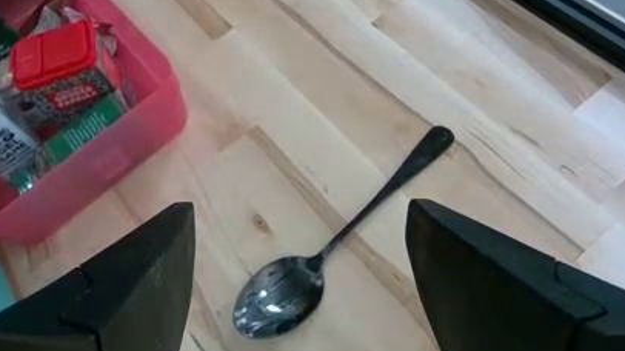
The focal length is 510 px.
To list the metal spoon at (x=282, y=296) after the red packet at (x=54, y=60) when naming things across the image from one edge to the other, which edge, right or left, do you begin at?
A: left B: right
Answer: A
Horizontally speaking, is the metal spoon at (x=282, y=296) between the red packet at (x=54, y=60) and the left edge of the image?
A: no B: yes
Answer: A
